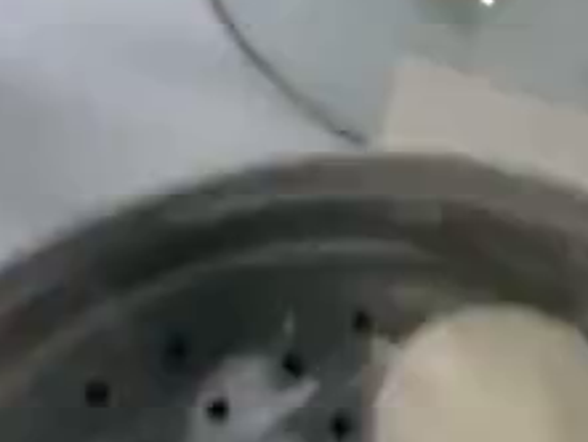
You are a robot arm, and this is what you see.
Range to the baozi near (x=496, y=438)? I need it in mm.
218
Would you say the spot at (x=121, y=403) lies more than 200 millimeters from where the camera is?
Yes.
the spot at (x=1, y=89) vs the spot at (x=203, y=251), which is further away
spot at (x=1, y=89)
